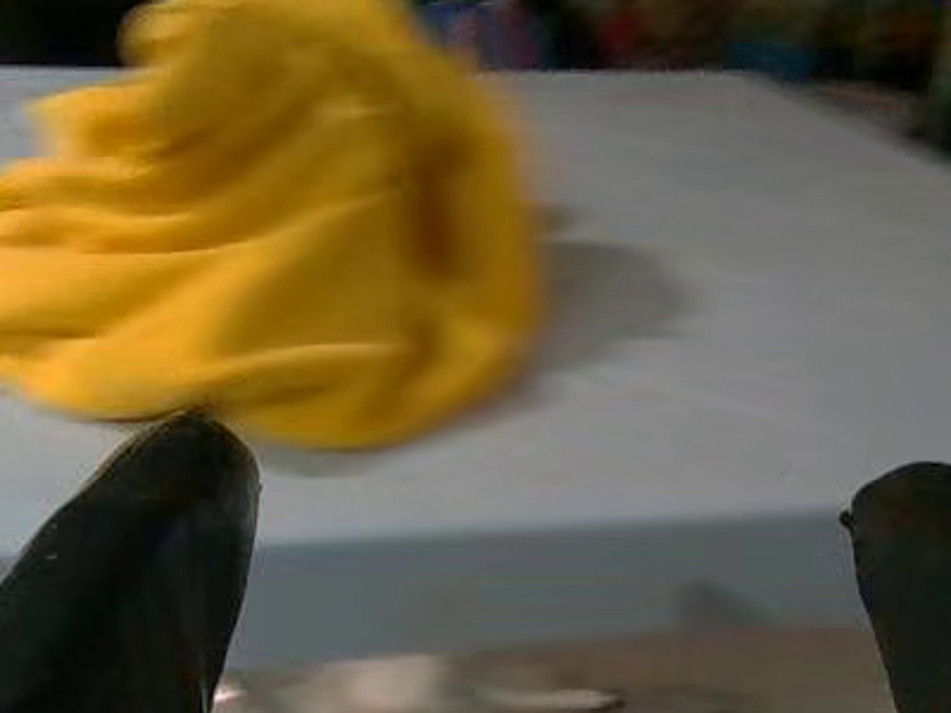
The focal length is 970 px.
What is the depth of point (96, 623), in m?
0.07
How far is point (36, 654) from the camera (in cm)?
6.2
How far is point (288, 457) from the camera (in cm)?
25.0
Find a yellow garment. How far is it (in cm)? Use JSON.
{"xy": [262, 248], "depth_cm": 25.9}
